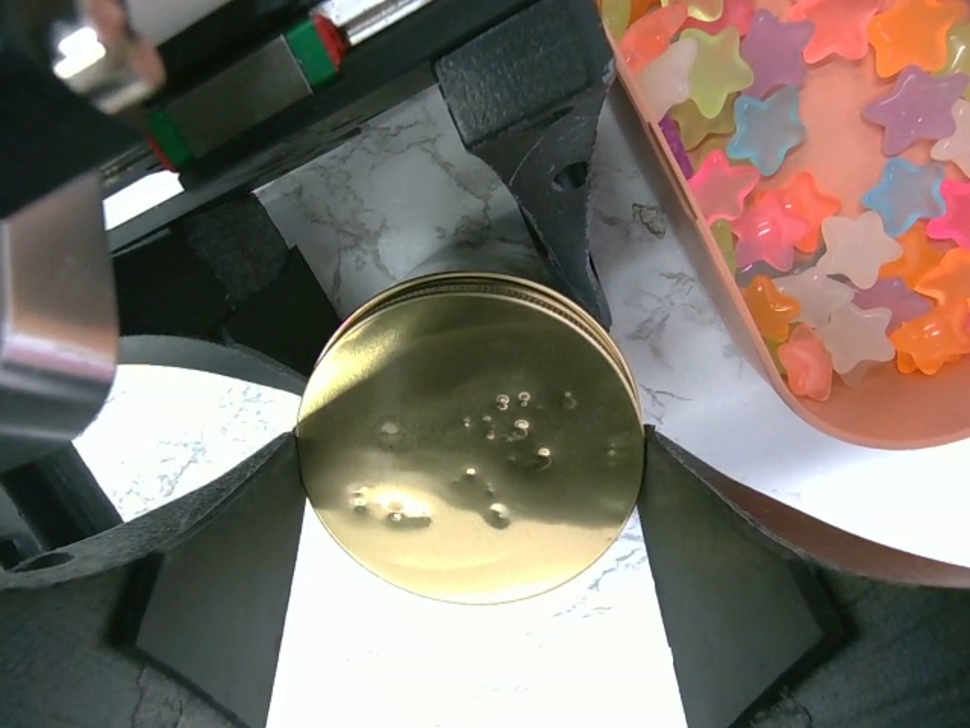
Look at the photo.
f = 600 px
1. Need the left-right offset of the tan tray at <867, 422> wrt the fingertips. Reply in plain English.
Just about 10.4 cm right.
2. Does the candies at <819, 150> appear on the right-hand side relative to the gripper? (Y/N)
Y
